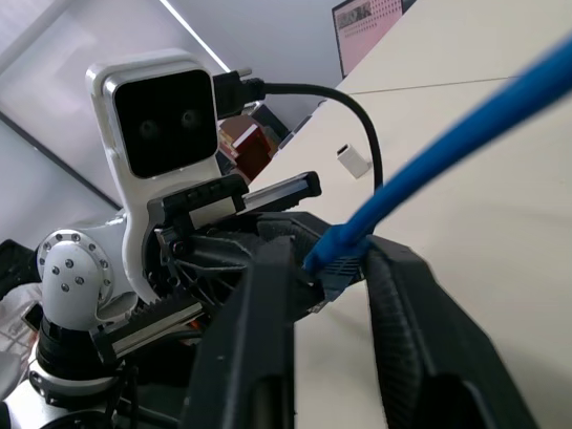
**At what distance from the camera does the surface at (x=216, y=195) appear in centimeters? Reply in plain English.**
In camera coordinates, the surface at (x=216, y=195) has a depth of 17.2 cm.

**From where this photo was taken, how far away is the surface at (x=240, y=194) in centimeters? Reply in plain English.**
From the viewpoint of this photo, the surface at (x=240, y=194) is 17.7 cm away.

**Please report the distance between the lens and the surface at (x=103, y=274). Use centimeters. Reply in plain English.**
In camera coordinates, the surface at (x=103, y=274) has a depth of 26.1 cm.

